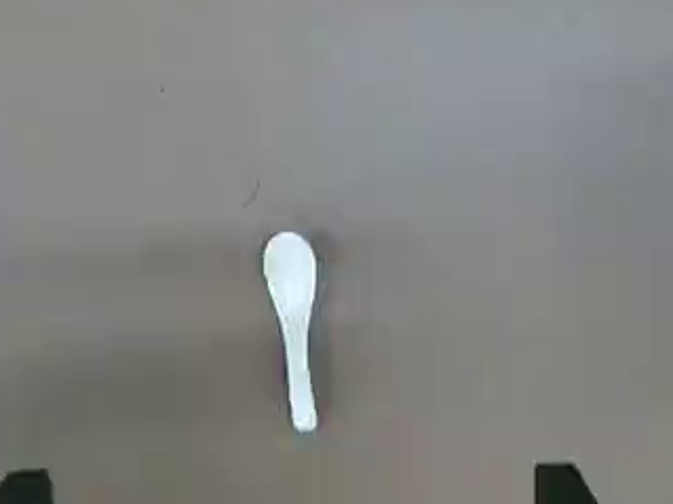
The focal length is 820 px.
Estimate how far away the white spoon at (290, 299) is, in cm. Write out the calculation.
Physical size ≈ 13.8 cm
Edges: (289, 232), (292, 420)
Size in the image = √((292 − 289)² + (420 − 232)²) = 188 px
Distance from the camera = focal length × physical size ÷ size in the image = 820 × 13.8 ÷ 188 = 60.2 cm
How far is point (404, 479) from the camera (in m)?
0.59
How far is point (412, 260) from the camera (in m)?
0.59
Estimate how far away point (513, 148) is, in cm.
58.0
